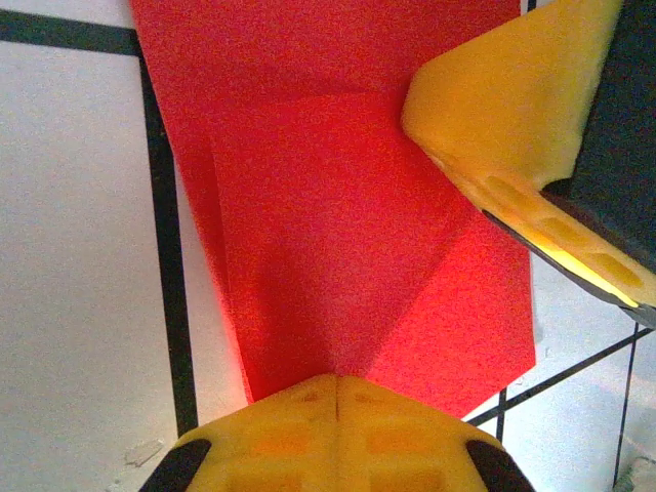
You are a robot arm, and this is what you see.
Operator: Need the camera-distance difference: the spot at pixel 454,359 minus the spot at pixel 346,432. (Unit: inches) Tell me briefly.
Robot: 2.0 inches farther.
Operator: does the spot at pixel 546,251 sit further than 2 inches away from the lens
Yes or no?
Robot: yes
Operator: Tell me how far into the scene the spot at pixel 517,172 sits, measured from the camera. (Unit: inches) Tell me briefly.
Robot: Approximately 2.6 inches.
Operator: The spot at pixel 285,332 closer than the spot at pixel 407,359? Yes or no?
Robot: yes
Operator: How far is the spot at pixel 226,178 from where the picture was taken (inches)? Tell me briefly.
Robot: Roughly 2.9 inches from the viewpoint.
Operator: The spot at pixel 546,251 and the spot at pixel 517,172: distance (inches)? Tell me briefly.
Robot: Roughly 1.7 inches.
